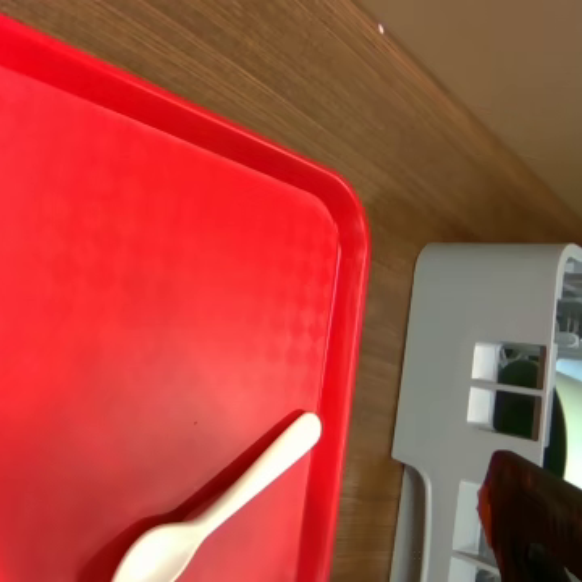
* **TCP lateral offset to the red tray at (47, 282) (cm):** 8.1 to the left
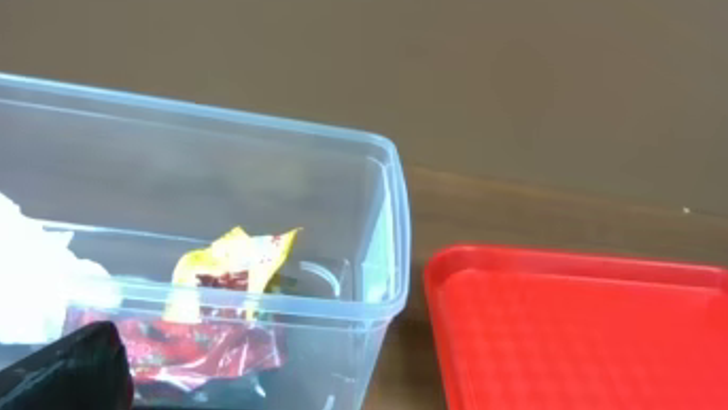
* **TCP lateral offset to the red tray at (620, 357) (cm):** 10.3 to the right
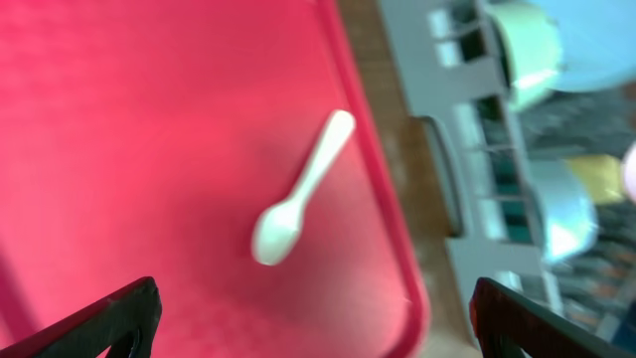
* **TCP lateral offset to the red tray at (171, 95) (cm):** 10.6 to the left
